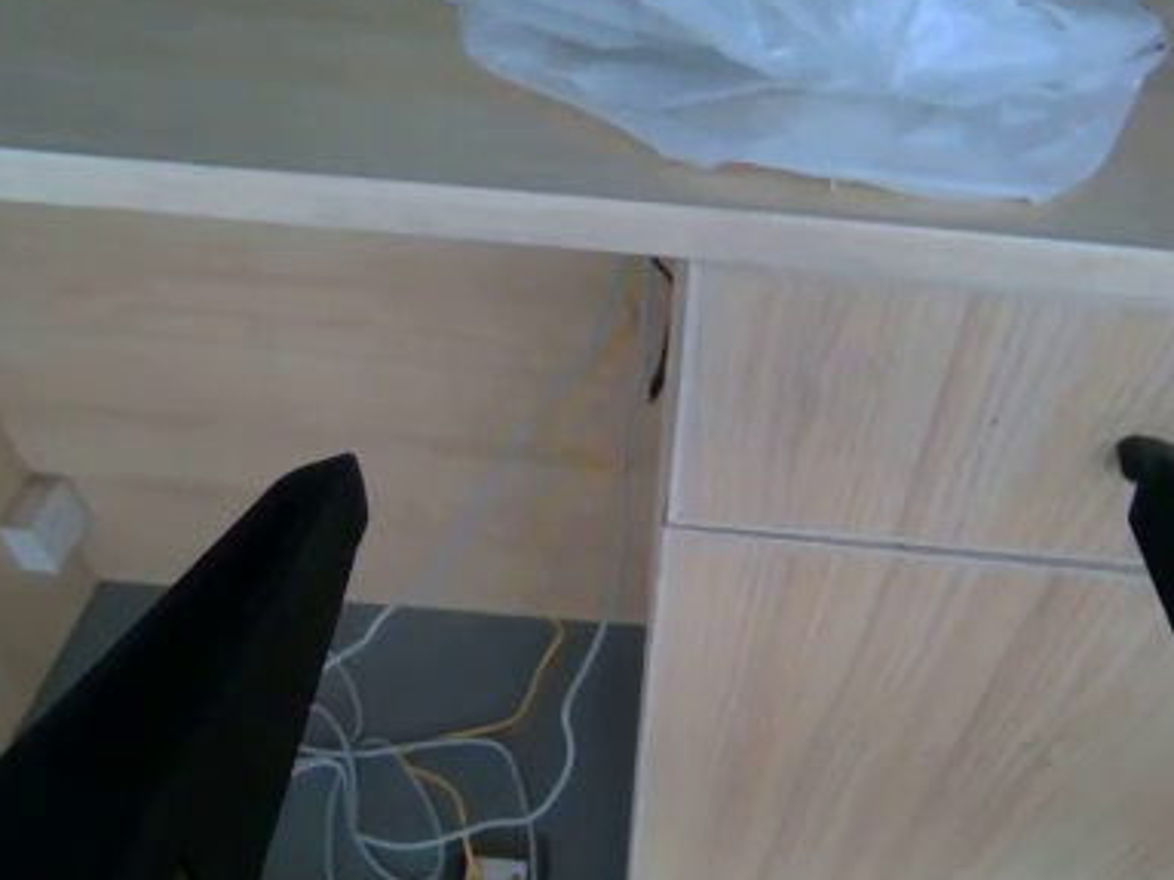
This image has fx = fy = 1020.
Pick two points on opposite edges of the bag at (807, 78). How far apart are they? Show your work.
Actual size ≈ 20.0 cm
Edges: (504, 78), (1144, 78)
Size in pixels = 1144 − 504 = 640 px
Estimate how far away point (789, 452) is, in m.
0.355
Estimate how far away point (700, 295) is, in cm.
31.4
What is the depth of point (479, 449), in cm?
102.0
